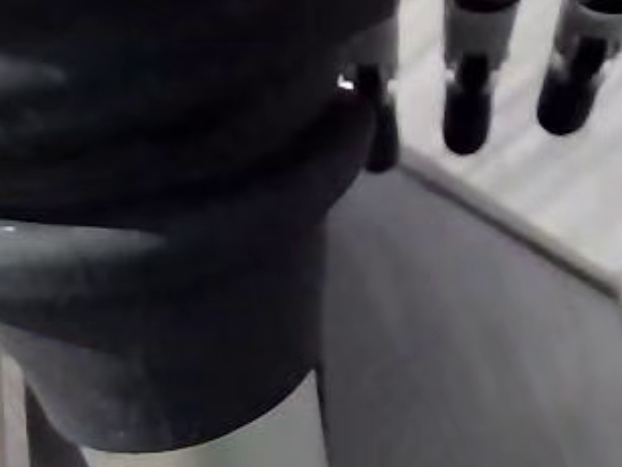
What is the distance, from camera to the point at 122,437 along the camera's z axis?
7.6 cm

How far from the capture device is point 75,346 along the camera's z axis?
6.9cm

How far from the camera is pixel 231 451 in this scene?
0.078 metres

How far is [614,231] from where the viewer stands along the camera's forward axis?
0.657 m

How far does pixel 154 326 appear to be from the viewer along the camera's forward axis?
67 millimetres

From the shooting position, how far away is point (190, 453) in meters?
0.077

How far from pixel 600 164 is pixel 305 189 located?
0.717m

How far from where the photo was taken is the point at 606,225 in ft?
2.184

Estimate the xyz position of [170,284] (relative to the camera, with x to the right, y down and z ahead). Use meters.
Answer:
(-0.013, 0.005, 0.064)

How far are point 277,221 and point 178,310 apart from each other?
1.4 cm

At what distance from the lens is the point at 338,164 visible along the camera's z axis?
0.219 feet

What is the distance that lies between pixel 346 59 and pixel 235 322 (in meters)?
0.070

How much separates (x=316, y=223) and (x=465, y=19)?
0.075 meters

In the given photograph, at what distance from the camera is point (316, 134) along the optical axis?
0.065 metres

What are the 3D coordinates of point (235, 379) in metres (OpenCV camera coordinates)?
(-0.008, 0.017, 0.074)

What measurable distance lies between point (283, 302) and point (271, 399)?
0.014 m

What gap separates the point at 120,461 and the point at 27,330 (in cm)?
2.1

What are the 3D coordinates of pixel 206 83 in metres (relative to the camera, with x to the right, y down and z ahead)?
(-0.008, -0.013, 0.053)
